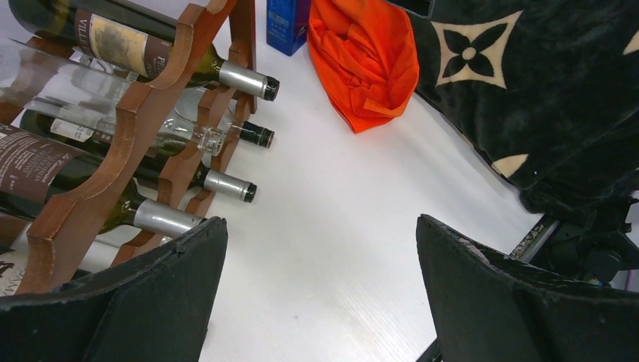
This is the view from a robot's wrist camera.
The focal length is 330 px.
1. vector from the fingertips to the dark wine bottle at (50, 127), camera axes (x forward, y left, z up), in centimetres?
(22.9, 32.2, 8.2)
